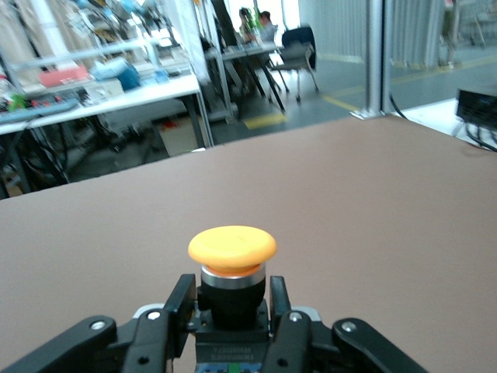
* **button pixel:** (233, 247)
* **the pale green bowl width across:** not visible
